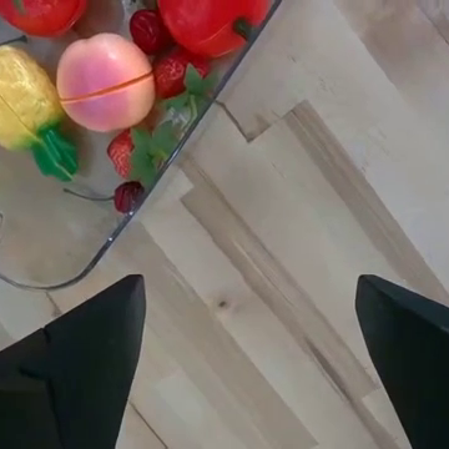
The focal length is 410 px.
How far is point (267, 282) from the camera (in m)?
0.269
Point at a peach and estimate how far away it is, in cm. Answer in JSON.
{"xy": [104, 82], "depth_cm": 21.0}
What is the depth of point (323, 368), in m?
0.276
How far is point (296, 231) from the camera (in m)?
0.261
